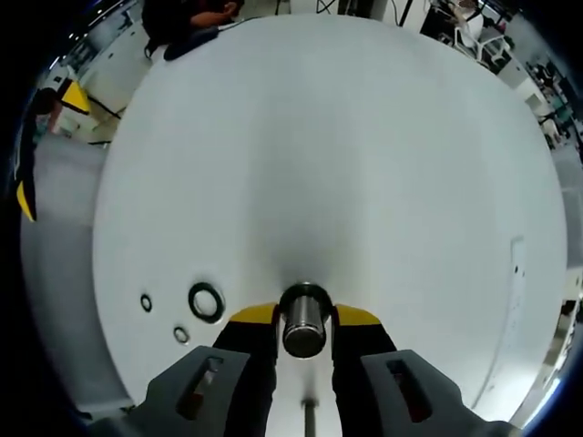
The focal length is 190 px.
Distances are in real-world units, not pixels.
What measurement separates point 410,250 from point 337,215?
6.8 cm

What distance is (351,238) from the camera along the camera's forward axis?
0.14 m

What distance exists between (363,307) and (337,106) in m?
0.18

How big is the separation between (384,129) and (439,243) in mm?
116

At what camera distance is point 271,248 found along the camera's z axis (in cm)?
14.3

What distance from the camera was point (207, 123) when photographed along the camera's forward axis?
16.3 cm

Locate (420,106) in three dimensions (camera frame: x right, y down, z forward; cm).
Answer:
(13.9, -13.2, 15.9)

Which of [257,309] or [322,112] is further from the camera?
[322,112]

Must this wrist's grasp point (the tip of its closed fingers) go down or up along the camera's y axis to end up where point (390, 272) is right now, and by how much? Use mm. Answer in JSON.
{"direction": "up", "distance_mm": 22}

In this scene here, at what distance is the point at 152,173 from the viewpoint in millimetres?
159

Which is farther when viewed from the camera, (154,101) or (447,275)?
(154,101)

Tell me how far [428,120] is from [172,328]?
341 mm

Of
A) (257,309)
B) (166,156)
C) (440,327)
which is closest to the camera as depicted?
(257,309)

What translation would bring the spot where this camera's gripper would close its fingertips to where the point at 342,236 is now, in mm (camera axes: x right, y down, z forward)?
(29, -52, 17)

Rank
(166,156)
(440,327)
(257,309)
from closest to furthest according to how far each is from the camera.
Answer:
(257,309) → (440,327) → (166,156)

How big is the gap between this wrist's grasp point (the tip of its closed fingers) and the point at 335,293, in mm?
28

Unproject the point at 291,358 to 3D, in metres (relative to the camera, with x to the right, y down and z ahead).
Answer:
(-0.006, 0.111, 0.130)

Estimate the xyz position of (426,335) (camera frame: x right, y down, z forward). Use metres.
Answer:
(0.118, 0.104, 0.126)

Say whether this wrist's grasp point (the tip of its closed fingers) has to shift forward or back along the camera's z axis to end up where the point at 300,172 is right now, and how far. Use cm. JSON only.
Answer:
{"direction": "forward", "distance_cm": 2.5}

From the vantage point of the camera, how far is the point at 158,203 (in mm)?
153

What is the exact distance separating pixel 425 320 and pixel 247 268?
0.530ft

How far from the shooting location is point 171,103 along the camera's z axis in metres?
0.17

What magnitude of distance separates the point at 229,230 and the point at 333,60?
0.23 meters

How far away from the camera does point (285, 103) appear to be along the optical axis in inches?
6.38

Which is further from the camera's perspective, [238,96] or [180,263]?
[238,96]

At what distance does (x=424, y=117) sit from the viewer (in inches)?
6.15

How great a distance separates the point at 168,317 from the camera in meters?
0.14
